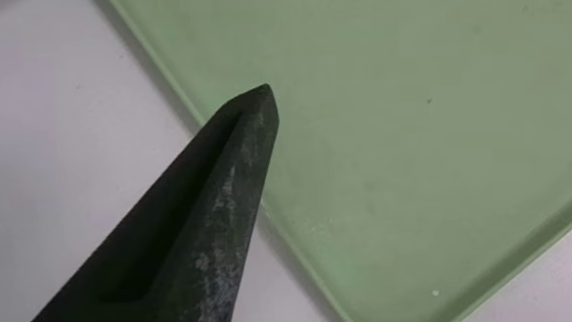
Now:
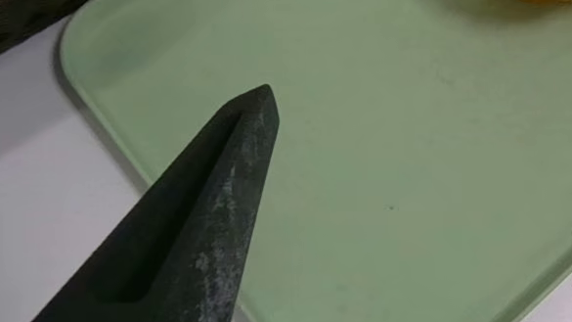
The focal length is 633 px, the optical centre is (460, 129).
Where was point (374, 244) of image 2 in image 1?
[406, 141]
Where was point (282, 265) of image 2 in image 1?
[304, 159]
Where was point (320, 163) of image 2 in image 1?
[349, 47]
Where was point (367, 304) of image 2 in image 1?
[397, 207]
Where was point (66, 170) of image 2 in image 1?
[61, 38]
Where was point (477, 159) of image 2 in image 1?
[526, 52]
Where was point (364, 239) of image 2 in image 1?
[396, 135]
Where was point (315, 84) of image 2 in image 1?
out of view
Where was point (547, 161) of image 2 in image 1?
out of view
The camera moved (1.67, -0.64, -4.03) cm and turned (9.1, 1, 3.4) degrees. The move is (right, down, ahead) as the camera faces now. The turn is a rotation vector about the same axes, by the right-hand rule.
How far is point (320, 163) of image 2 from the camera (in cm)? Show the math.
Same point in image 1: (349, 47)
Lens distortion: small
Without the rotation = (349, 47) rotated by (-9.1, -1, -3.4) degrees = (337, 155)
Parallax in x = 337 − 320 = 17 px
Pixels from centre = 337 − 460 = -123 px
Depth = (focal length × move right − pixels from centre × move ahead) / parallax = (633 × 1.67 − (-123) × (-4.03)) / 17 = (1057.11 − 495.69) / 17 = 561.42 / 17 = 33.0 cm
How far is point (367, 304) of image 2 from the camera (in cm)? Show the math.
Same point in image 1: (397, 207)
Lens distortion: small
Without the rotation = (397, 207) rotated by (-9.1, -1, -3.4) degrees = (391, 316)
Parallax in x = 391 − 367 = 24 px
Pixels from centre = 391 − 460 = -69 px
Depth = (focal length × move right − pixels from centre × move ahead) / parallax = (633 × 1.67 − (-69) × (-4.03)) / 24 = (1057.11 − 278.07) / 24 = 779.04 / 24 = 32.5 cm
